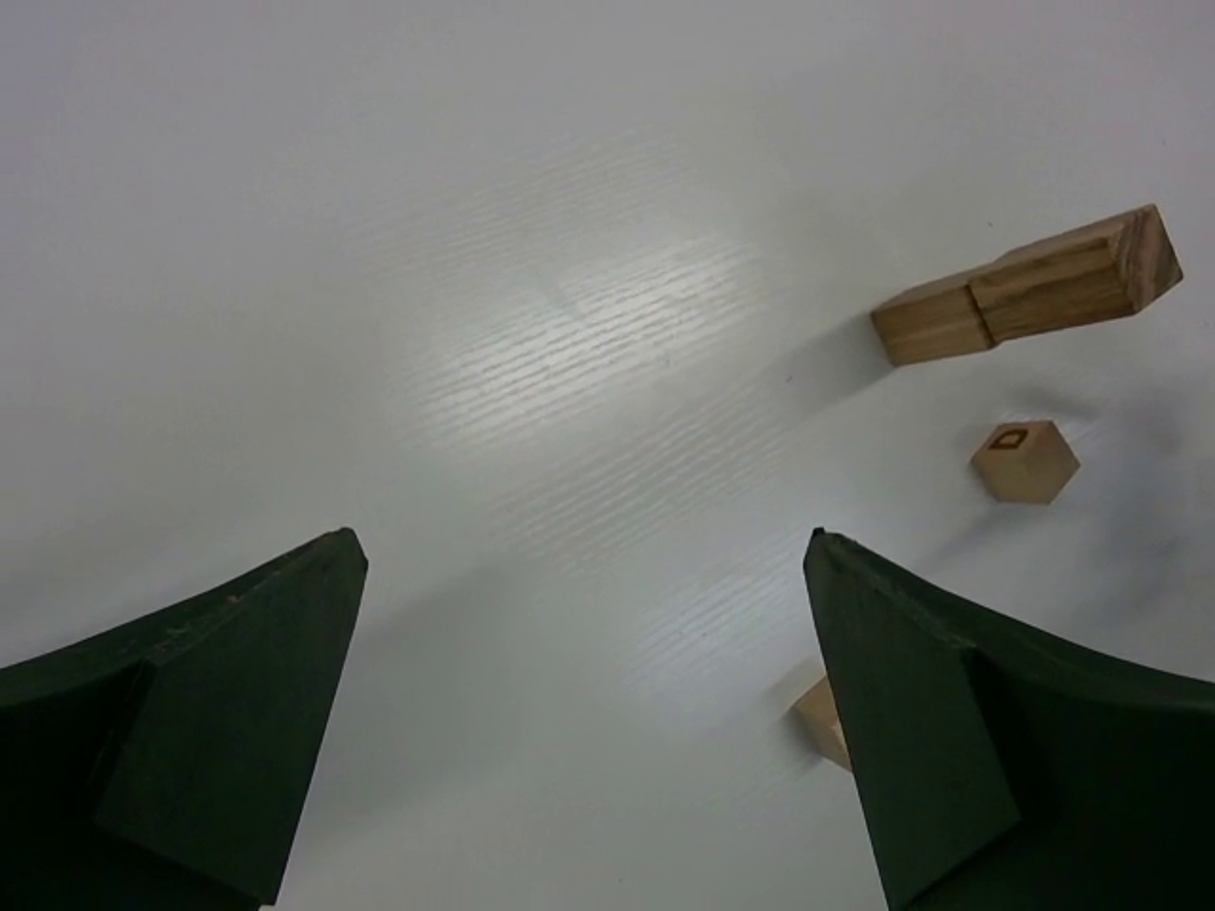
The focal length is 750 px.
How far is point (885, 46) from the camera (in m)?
0.363
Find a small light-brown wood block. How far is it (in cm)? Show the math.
Location: (1028, 464)
Opposite edges: (1000, 425), (1051, 501)
Apparent span = sqrt((1051 - 1000)^2 + (501 - 425)^2) = 92 px
Physical span ≈ 4.5 cm
Distance = focal length * physical span / apparent span = 750 * 4.5 / 92 = 36.7 cm
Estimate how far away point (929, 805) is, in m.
0.094
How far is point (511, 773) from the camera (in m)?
0.292
